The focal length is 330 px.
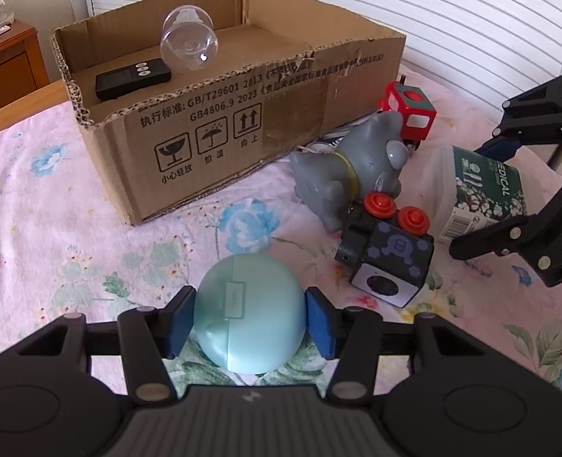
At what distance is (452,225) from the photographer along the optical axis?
6.96 inches

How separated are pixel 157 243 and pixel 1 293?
108mm

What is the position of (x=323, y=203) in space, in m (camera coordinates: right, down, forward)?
(0.024, -0.014, 0.183)

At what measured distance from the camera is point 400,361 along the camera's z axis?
152 millimetres

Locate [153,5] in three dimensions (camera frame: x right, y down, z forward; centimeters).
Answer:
(-13.8, -25.1, 29.3)

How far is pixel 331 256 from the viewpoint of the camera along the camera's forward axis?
18.8cm

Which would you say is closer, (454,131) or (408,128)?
(408,128)

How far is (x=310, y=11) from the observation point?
0.966 ft

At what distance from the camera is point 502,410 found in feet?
0.158

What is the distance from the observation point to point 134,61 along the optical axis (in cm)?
30.4

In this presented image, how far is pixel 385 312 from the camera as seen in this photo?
0.553ft

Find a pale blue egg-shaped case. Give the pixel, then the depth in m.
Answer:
(251, 308), 0.135 m

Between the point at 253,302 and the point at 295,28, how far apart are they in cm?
31.7

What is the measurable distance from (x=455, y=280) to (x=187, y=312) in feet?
0.514

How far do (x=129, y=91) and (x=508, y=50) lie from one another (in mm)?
500

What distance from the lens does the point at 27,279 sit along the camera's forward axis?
15.5 centimetres

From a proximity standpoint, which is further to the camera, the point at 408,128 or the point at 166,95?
the point at 408,128

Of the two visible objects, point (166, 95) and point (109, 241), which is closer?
point (166, 95)

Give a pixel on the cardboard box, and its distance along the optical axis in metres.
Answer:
[255, 129], 0.196 metres

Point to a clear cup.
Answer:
(189, 44)

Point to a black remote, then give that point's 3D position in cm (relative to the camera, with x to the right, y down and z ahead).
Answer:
(132, 80), at (-12.5, -12.6, 24.4)
